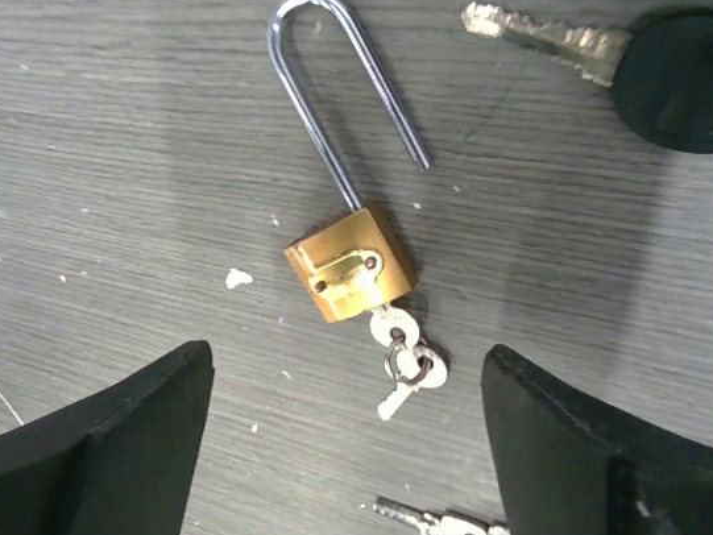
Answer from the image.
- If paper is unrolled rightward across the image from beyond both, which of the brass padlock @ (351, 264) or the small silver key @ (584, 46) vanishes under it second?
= the small silver key
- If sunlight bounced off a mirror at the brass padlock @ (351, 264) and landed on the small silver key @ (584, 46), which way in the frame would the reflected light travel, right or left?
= right
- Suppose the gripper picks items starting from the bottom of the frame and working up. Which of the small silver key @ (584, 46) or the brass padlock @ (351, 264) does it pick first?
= the brass padlock
